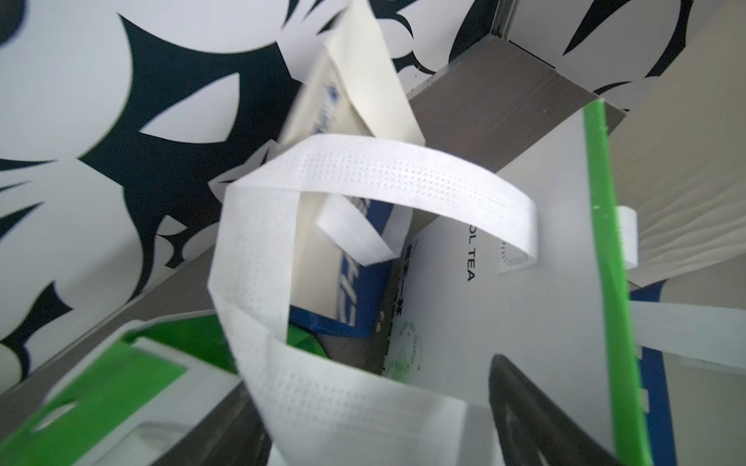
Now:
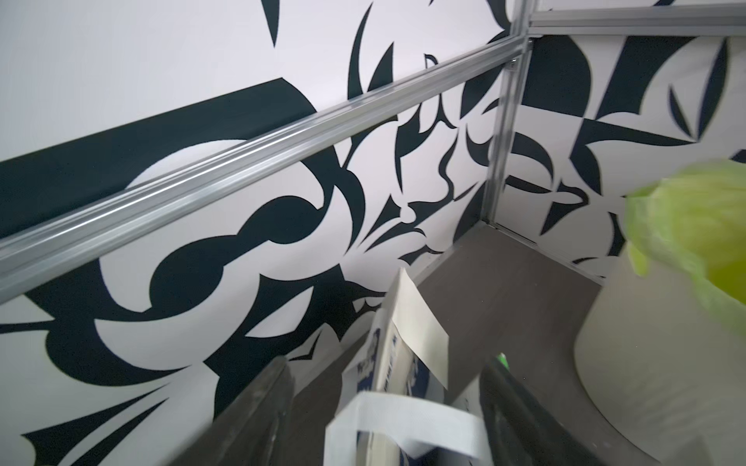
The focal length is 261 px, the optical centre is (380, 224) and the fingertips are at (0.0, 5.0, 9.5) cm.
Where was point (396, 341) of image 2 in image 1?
[336, 96]
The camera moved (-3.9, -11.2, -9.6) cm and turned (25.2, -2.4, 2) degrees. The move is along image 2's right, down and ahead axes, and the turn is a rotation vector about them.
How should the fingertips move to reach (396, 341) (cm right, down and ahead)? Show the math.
Same point in image 1: (336, 96)
Lens distortion: small, but non-square pixels can throw off triangulation
Depth: about 26.4 cm
Right of the camera: about 1.6 cm
Down from the camera: about 11.1 cm
Offset = (right, down, depth) - fingertips = (1.6, 11.1, 26.4) - (0.0, 5.0, 9.5) = (1.6, 6.1, 16.9) cm
Between the fingers? no
